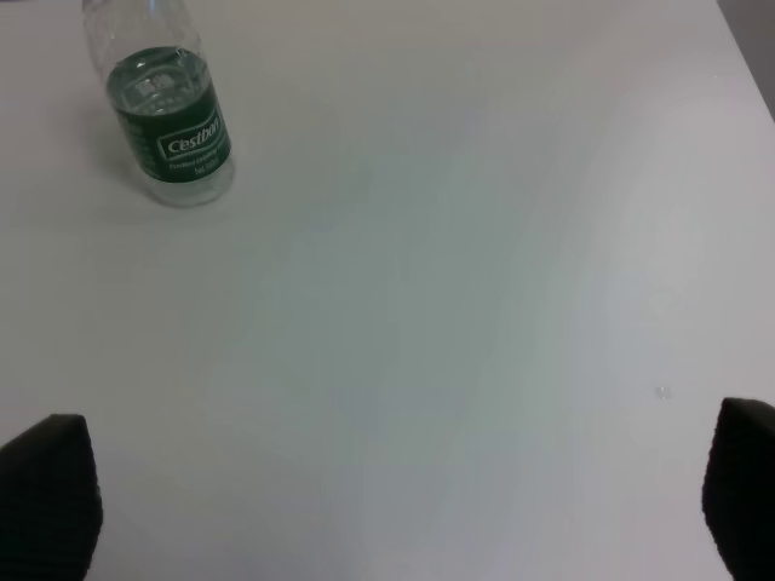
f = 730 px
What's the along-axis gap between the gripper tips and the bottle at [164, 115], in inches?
~12.4 inches
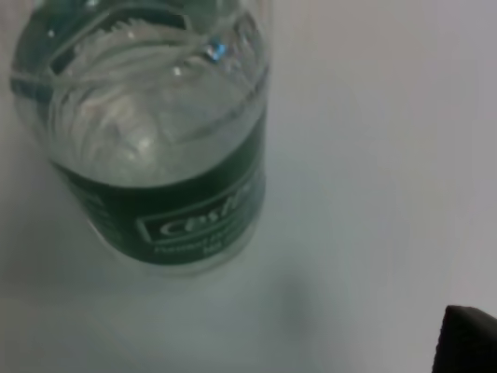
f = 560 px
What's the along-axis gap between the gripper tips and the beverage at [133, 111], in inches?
~4.0 inches
